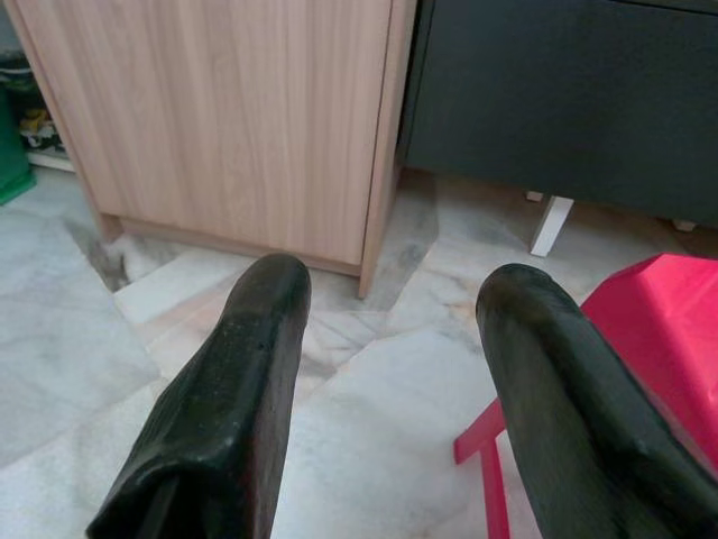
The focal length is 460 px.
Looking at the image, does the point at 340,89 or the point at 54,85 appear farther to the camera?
the point at 54,85

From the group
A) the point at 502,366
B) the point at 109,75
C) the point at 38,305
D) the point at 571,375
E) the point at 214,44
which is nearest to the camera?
the point at 571,375

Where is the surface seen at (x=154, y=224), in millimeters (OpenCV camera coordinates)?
(-419, -95, 933)

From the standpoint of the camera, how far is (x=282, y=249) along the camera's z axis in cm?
88.5

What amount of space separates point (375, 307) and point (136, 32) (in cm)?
60.4

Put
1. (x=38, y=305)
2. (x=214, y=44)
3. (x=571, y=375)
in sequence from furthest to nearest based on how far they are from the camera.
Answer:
(x=38, y=305), (x=214, y=44), (x=571, y=375)

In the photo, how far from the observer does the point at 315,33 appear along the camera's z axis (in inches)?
23.67

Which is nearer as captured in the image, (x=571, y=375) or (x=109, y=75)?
(x=571, y=375)

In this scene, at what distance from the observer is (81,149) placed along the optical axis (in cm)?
82.0

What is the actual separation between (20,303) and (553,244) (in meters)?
1.142

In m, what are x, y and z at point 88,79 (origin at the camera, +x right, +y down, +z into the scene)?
(-0.430, -0.304, 0.721)

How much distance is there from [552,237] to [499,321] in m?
1.023

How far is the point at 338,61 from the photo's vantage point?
0.619 meters

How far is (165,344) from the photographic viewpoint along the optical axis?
2.643ft

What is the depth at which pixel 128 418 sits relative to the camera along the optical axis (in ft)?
2.308

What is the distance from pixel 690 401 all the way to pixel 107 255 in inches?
39.11

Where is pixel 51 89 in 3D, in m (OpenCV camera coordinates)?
(-0.506, -0.299, 0.748)

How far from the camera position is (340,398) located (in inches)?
29.85

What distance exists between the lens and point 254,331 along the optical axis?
70mm

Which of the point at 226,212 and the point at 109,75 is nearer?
the point at 109,75

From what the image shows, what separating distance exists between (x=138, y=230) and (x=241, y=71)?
1.590 ft

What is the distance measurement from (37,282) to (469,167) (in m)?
0.859

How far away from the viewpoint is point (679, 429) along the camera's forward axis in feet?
0.200
